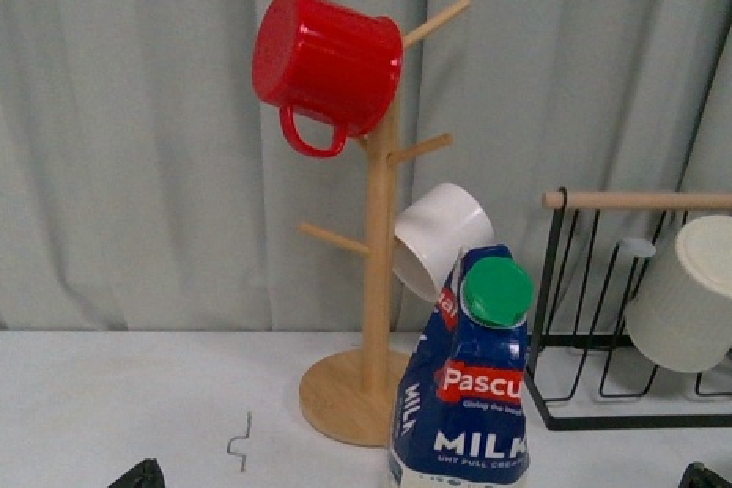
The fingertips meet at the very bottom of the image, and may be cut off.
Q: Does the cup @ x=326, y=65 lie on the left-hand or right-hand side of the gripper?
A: left
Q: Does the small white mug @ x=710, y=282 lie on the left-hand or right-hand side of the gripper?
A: right
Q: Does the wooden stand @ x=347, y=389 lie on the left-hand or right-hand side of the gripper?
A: left
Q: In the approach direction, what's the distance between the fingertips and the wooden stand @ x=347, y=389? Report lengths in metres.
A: approx. 0.360 metres
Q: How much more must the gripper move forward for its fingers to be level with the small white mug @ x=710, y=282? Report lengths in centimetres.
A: approx. 30.0 centimetres
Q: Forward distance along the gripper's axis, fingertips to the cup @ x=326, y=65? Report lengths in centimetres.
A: approx. 30.4 centimetres
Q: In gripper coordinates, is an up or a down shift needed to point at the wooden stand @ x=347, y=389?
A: down
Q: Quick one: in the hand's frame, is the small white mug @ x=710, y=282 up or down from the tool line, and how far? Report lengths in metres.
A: 0.108 metres down
